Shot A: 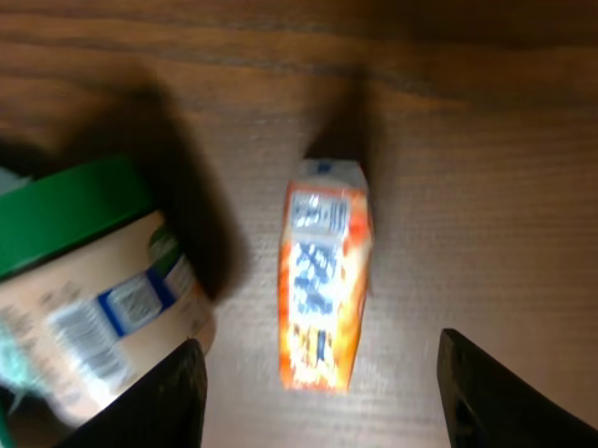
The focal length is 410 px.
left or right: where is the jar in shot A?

left

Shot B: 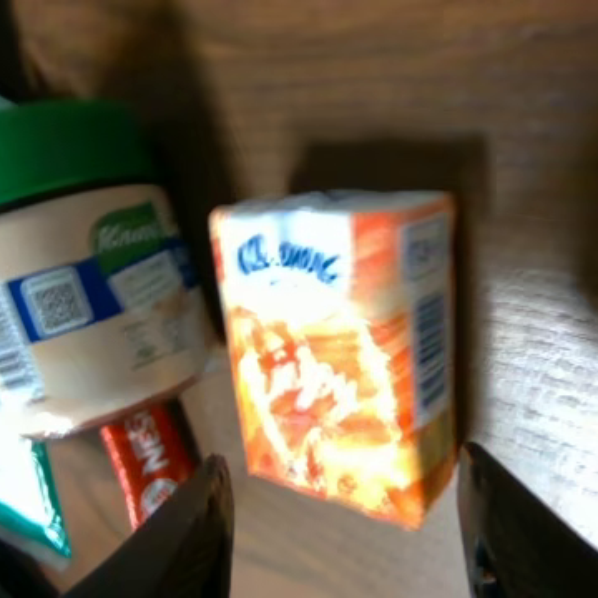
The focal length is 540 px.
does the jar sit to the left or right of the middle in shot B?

left

